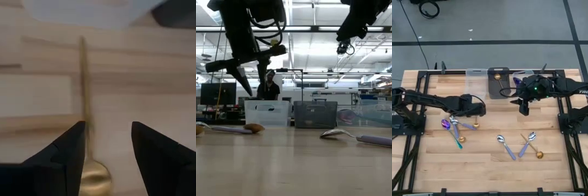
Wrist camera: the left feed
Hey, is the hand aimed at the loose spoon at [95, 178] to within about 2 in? No
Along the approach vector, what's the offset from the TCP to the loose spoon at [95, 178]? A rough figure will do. 2 in
